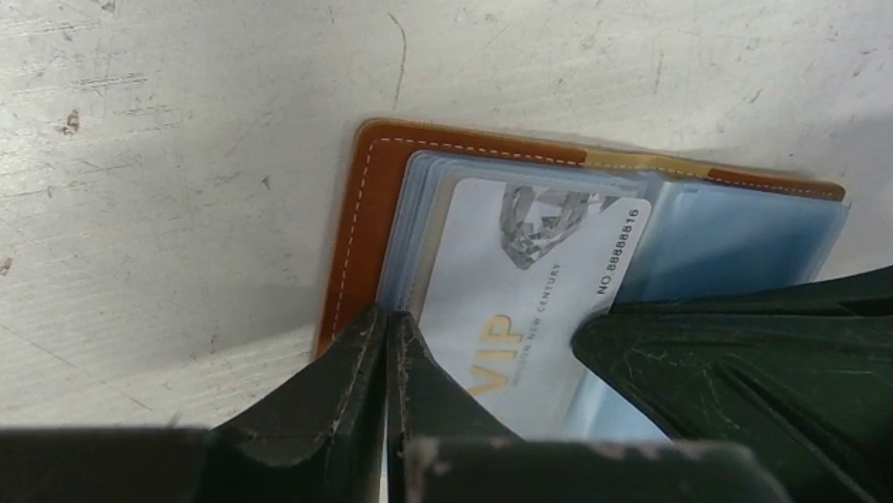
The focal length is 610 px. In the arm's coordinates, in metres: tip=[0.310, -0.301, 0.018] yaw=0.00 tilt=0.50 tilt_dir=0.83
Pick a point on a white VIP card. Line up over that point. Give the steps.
White VIP card: pixel (537, 240)
Where the gripper would land: (374, 298)
Gap right in the image: about 0.038 m
Gap up in the image: about 0.017 m
Image right, in the arm's axes = (cos(yaw), sin(yaw)) = (cos(0.00), sin(0.00)) = (1.000, 0.000)
Image up, in the arm's axes = (-sin(yaw), cos(yaw)) = (0.000, 1.000)
Move = gap right * image right + gap up * image up = 0.038 * (1.000, 0.000) + 0.017 * (0.000, 1.000) = (0.038, 0.017) m
Goal = tip + move = (0.310, -0.301) + (0.038, 0.017) = (0.348, -0.284) m
Distance to move = sqrt(0.038^2 + 0.017^2) = 0.042 m
Lined up before moving (within 0.02 m)? 0.042 >= 0.02, so no
